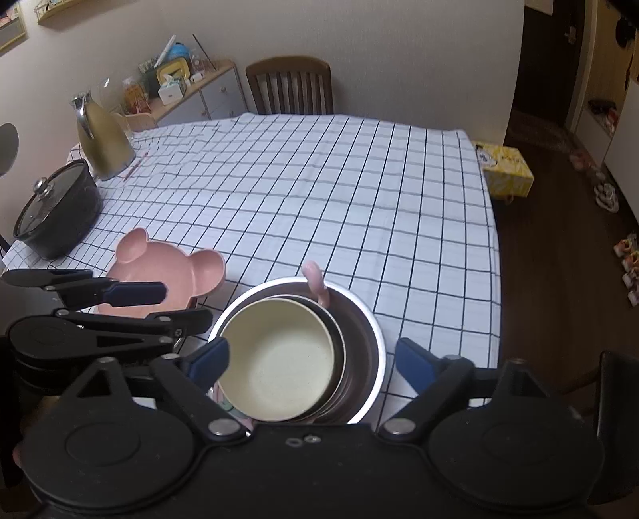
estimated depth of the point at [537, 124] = 192 cm
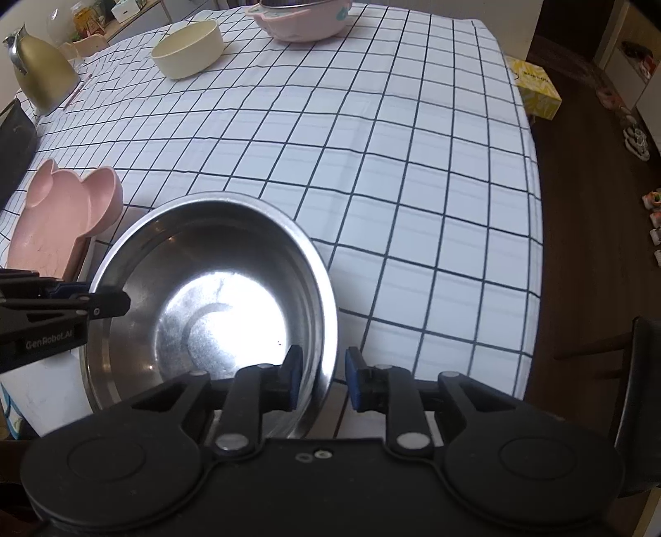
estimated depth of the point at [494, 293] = 20 cm
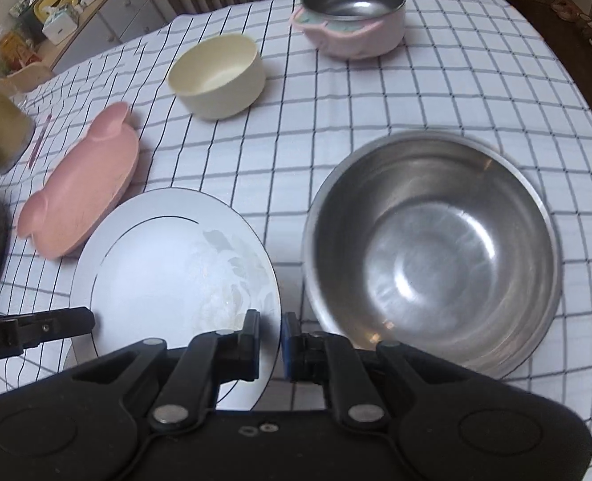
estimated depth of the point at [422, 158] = 24 cm
